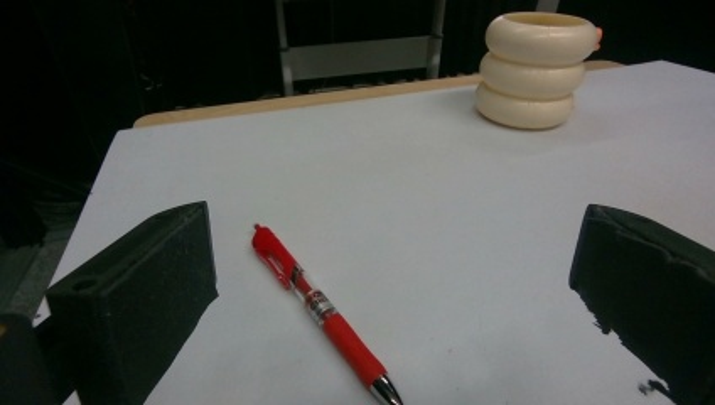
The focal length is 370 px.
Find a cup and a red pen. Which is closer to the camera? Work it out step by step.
Cup: at (540, 43), depth ≈ 33.0 cm
Red pen: at (371, 372), depth ≈ 16.1 cm
Depths: 16.1 < 33.0
Closer to the camera: red pen
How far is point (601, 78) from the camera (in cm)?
52.6
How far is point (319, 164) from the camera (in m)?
0.329
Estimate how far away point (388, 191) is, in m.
0.293
